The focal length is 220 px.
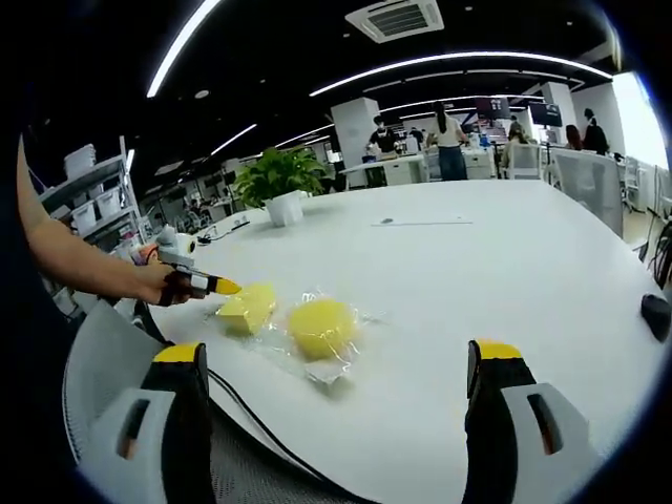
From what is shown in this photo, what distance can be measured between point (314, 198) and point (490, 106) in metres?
2.92

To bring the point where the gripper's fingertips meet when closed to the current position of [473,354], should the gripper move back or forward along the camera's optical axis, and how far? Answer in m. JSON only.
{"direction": "back", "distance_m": 0.045}

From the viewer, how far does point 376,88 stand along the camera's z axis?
4326 mm

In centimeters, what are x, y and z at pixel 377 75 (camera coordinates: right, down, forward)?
(86.2, -372.7, 364.2)

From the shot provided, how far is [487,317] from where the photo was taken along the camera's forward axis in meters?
0.22

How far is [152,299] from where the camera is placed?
0.30m

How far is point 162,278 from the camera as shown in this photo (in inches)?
12.13

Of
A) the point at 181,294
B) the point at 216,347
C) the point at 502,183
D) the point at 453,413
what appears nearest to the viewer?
the point at 453,413

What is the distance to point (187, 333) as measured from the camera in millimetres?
340

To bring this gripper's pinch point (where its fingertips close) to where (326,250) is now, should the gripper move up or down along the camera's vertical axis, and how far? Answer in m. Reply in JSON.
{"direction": "up", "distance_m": 0.049}

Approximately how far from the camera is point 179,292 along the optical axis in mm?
346

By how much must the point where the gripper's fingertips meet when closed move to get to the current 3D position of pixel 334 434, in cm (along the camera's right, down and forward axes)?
(-1.4, 11.6, 2.2)

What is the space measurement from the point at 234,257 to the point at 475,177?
3.00 m

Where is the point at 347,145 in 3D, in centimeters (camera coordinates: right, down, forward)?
(25.2, -270.7, 541.2)

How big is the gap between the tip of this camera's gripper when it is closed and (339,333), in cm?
11.7

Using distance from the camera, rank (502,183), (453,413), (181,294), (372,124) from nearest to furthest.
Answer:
(453,413)
(181,294)
(502,183)
(372,124)

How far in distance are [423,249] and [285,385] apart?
359 mm

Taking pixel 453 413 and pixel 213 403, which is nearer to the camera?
pixel 453 413

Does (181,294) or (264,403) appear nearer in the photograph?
(264,403)

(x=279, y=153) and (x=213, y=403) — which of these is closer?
(x=213, y=403)

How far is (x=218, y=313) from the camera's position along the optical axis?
327mm

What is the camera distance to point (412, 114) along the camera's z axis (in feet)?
17.51

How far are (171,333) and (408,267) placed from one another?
0.51m

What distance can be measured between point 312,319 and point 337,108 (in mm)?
6127

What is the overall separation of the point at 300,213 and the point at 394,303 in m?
0.71

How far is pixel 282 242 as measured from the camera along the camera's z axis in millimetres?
708

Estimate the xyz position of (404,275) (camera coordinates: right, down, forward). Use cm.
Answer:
(11.6, 4.8, 36.6)
